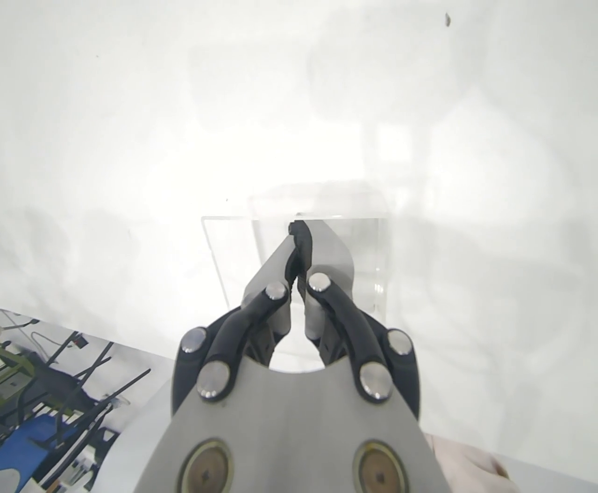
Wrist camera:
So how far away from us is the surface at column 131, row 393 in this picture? The depth is 227.1 centimeters.
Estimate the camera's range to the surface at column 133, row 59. Around 12.2 centimeters.
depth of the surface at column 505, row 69 I'd say 8.4 centimeters.
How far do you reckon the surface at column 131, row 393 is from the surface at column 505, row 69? Just about 354.5 centimeters.
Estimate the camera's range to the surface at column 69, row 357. Approximately 230.3 centimeters.
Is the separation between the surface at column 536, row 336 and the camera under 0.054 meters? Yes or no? No
